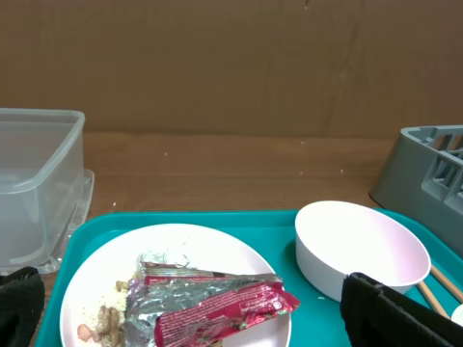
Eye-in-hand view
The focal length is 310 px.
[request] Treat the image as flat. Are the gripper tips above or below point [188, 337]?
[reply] The gripper tips appear above point [188, 337] in the image.
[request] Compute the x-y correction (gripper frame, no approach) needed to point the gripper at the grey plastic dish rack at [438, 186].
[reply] Move the gripper 284mm to the right and 99mm down.
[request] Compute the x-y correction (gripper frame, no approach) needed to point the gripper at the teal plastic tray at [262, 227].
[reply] The sideways and vertical offset from the gripper's axis to the teal plastic tray at [262, 227] is 82mm to the right and 151mm down.
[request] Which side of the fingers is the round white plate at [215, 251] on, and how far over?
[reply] 22mm to the right or so.
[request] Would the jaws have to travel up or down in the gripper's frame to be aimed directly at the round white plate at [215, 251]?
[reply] To aim directly at the round white plate at [215, 251], the end effector must shift, in its own frame, down.
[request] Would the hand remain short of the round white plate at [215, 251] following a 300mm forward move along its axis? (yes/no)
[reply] No
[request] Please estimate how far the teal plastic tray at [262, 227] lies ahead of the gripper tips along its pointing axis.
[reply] About 239mm.
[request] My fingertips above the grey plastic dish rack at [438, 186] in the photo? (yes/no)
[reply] No.
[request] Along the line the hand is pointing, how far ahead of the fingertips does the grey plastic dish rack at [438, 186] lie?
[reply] 248mm more.
